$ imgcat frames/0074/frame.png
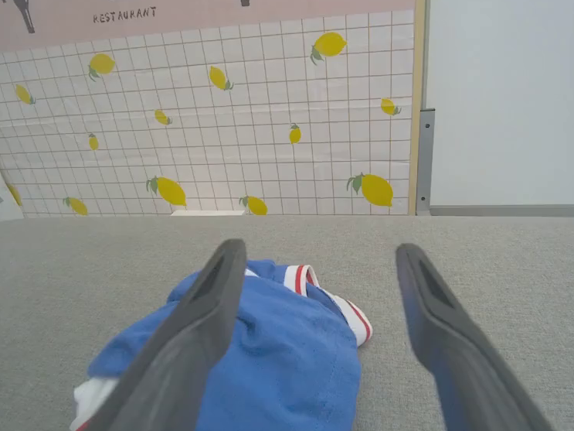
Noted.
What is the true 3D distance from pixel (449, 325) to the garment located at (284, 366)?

13 cm

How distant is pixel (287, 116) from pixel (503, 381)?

92 cm

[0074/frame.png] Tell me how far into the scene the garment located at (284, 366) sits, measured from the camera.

19 cm

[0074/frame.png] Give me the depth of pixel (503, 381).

6 cm

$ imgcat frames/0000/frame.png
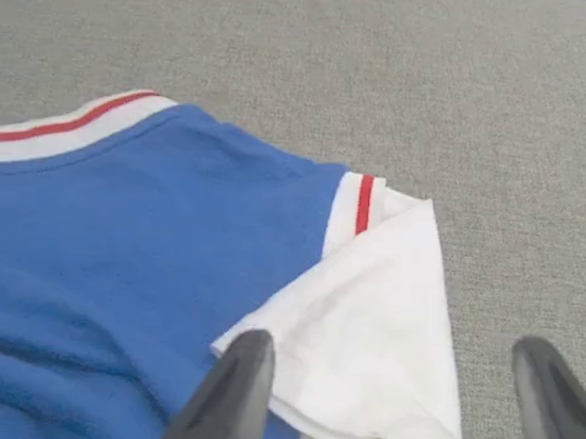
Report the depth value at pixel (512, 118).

28 cm

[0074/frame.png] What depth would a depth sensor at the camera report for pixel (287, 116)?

94 cm

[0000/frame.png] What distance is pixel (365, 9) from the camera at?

36 cm

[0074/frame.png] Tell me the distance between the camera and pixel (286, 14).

85 cm

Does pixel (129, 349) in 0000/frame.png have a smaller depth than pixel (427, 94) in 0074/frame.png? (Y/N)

Y

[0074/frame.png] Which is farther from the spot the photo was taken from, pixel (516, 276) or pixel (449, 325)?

pixel (516, 276)

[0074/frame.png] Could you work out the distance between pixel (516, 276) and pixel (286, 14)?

75 cm

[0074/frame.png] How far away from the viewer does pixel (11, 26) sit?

99 cm

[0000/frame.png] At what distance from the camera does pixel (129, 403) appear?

17 cm

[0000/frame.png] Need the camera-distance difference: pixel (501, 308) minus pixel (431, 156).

-6 cm

